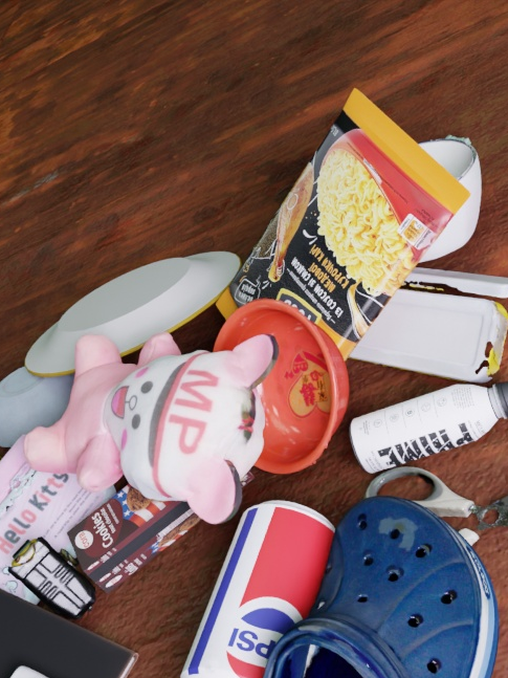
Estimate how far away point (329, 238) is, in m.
0.742
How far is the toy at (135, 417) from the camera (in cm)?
71.5
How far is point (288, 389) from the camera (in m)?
0.699
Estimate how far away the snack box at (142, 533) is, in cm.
74.0
